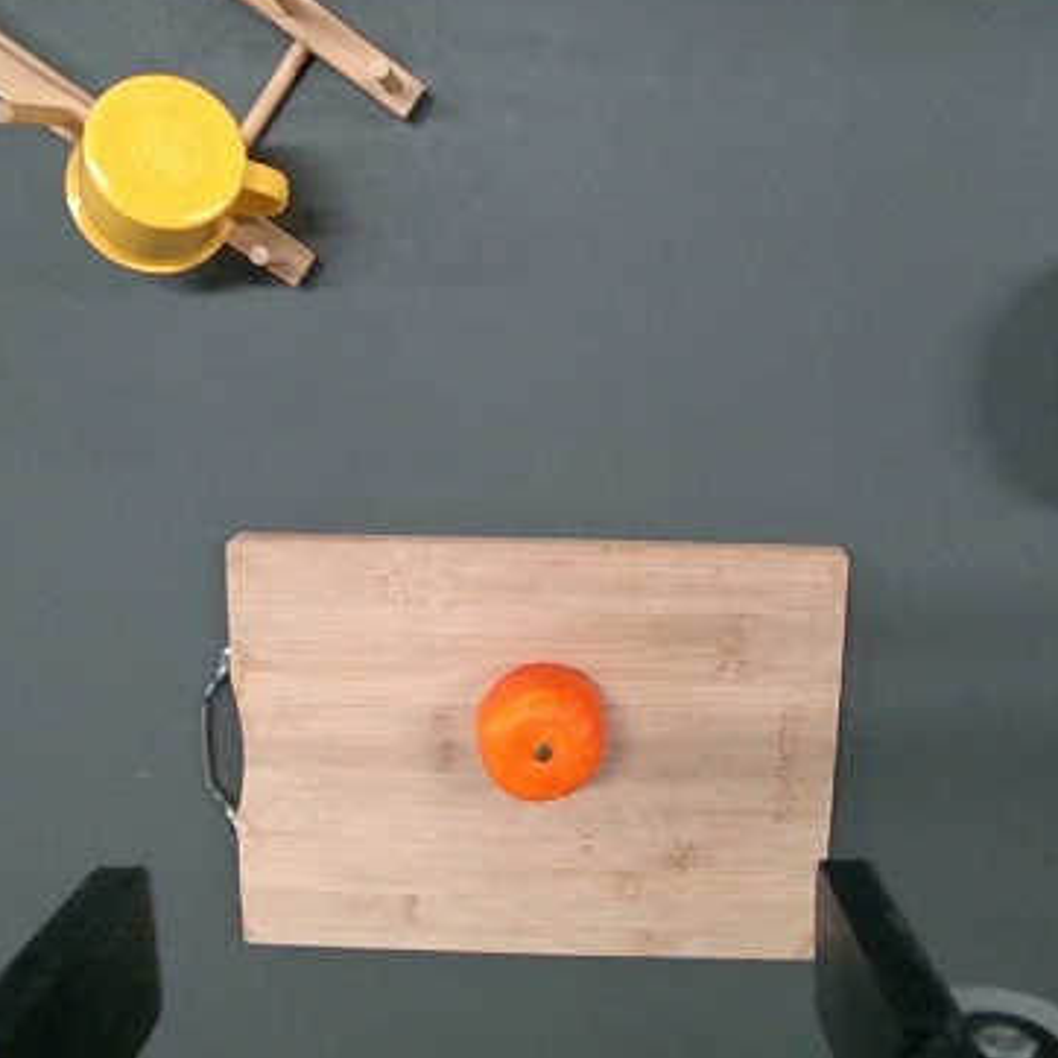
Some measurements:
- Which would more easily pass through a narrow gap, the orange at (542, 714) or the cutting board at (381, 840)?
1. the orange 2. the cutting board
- 1
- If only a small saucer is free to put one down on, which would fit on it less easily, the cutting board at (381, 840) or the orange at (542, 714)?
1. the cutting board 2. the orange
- 1
